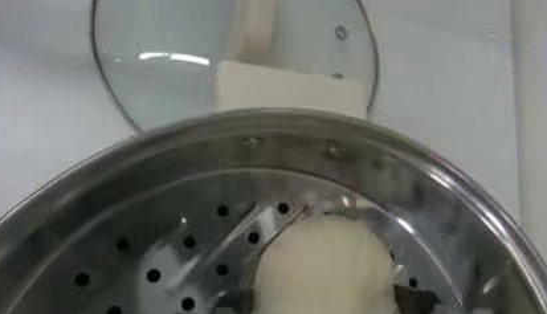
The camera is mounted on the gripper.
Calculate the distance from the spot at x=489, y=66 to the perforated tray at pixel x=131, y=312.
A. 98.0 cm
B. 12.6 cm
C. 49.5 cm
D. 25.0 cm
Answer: C
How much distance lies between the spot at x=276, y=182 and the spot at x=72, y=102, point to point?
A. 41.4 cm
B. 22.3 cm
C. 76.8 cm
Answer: B
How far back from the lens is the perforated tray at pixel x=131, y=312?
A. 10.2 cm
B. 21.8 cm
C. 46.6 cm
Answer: B
